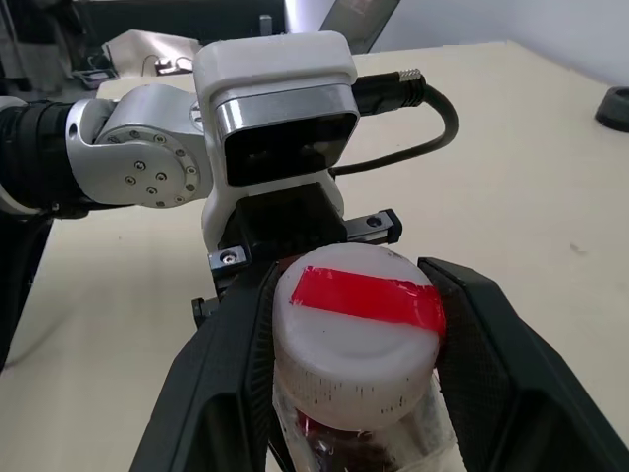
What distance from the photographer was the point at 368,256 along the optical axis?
90mm

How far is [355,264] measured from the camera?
8.9 cm

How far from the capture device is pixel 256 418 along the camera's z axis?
0.213 feet

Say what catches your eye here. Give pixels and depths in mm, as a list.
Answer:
- white cap (358,336): 77 mm

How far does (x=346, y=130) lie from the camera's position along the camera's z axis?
0.124m

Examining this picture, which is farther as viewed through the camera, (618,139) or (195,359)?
(618,139)

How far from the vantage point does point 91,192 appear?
22.4 centimetres

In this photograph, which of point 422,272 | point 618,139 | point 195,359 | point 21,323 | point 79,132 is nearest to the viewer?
point 195,359

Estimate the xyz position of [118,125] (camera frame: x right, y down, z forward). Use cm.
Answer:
(-10.3, -5.8, 20.2)

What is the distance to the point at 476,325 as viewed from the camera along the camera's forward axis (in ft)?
0.229

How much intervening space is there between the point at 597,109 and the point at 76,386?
706mm

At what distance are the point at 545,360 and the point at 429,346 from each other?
20mm

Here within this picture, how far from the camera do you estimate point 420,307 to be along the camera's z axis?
0.080m

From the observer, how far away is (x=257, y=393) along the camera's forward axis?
66 mm

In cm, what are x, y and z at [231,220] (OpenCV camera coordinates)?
(-3.4, -0.6, 15.7)

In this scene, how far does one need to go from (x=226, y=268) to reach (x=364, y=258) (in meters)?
0.059

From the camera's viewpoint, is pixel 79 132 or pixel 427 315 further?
pixel 79 132

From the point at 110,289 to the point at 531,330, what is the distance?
1.118 ft
